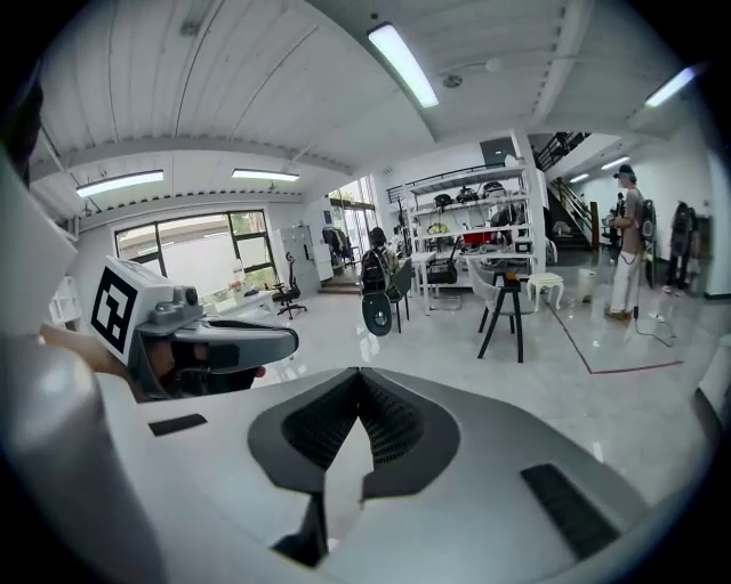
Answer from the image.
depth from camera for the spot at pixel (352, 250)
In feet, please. 17.5 feet
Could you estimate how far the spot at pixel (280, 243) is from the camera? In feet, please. 12.8 feet
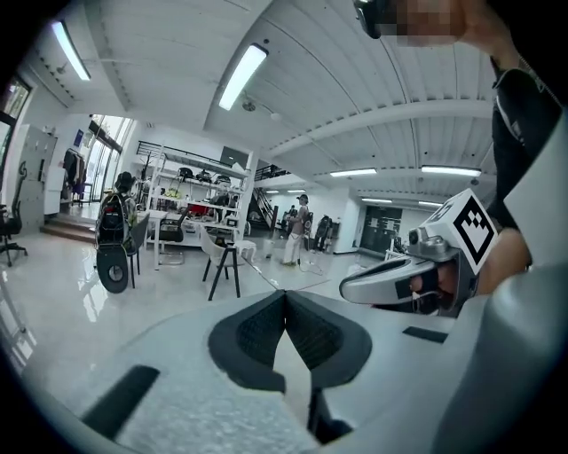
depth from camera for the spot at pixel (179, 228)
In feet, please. 6.0 feet
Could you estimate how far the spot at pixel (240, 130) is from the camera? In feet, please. 9.0 feet
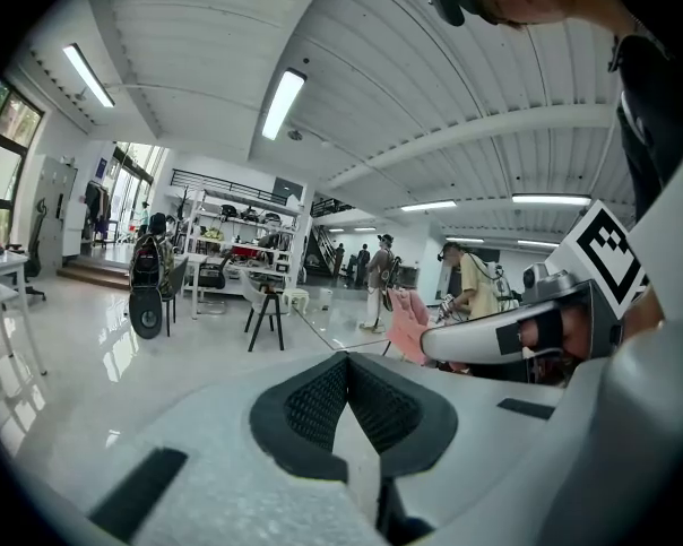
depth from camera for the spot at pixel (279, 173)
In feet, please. 10.6 feet
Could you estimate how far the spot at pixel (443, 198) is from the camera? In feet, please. 10.7 feet
